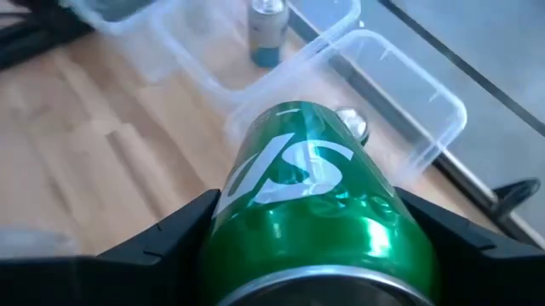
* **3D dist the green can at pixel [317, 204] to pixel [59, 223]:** 473mm.
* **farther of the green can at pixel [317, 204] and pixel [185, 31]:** Pixel [185, 31].
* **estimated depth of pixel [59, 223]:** 396mm.
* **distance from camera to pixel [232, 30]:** 554mm.
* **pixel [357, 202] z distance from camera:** 67mm.
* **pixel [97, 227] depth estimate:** 398mm.
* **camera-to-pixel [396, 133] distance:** 490mm.
